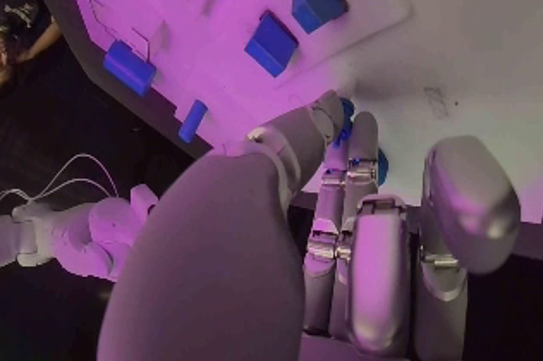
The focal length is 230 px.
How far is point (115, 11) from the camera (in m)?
0.14
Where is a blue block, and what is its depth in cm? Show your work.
Location: (272, 43)
Edges: (256, 29), (287, 61)
Apparent size = sqrt((287 - 256)^2 + (61 - 29)^2) = 45 px
True size ≈ 1.9 cm
Depth = focal length * true size / apparent size = 230 * 1.9 / 45 = 9.7 cm
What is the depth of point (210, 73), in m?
0.19
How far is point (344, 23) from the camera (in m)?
0.09
